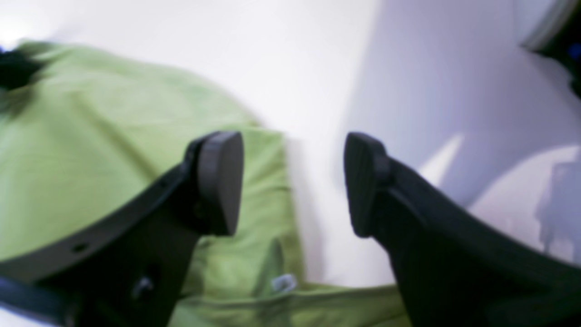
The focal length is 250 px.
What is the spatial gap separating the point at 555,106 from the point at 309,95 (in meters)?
0.251

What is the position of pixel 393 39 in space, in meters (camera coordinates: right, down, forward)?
(0.116, -0.142, 0.282)

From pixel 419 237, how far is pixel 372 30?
29.0 centimetres

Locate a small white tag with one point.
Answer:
(283,282)

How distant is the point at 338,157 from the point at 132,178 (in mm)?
208

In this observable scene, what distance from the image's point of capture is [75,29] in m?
0.316

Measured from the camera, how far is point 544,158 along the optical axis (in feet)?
0.770

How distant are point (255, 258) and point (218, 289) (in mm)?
40

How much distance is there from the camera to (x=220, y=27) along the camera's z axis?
0.303 metres

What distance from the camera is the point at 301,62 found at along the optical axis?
0.281 m

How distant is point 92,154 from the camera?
26.0 centimetres

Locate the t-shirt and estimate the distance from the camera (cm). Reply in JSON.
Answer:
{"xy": [90, 150], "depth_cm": 26.2}

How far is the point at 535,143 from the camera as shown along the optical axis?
0.785 feet

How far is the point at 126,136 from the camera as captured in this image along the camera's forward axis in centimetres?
26.5

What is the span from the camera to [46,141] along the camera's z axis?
0.874 ft

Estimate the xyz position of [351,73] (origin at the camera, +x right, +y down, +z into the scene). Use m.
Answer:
(0.066, -0.099, 0.273)
